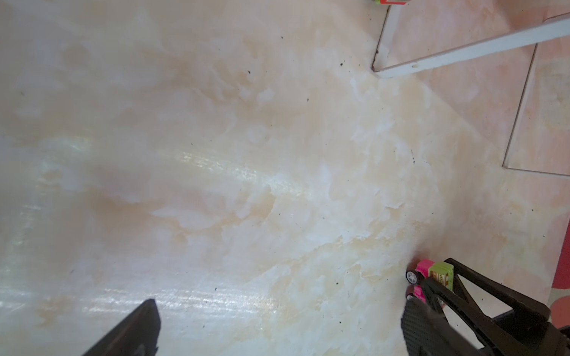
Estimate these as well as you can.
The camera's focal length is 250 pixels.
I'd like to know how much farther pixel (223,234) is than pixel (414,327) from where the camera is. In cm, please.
roughly 6.9 cm

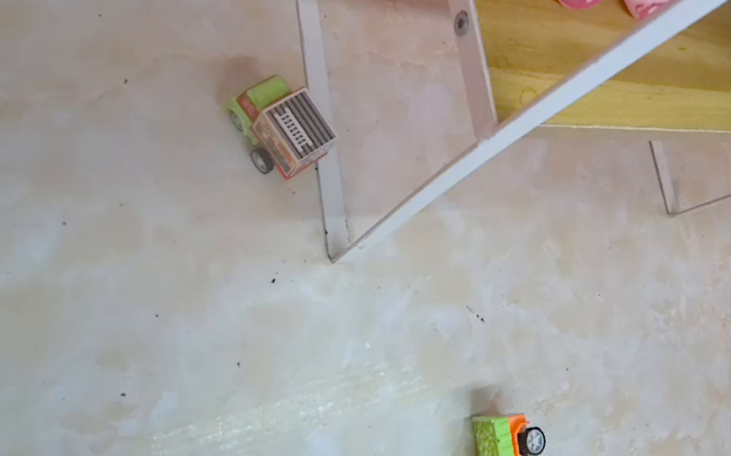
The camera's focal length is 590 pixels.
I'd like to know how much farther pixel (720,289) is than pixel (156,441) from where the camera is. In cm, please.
roughly 16.0 cm

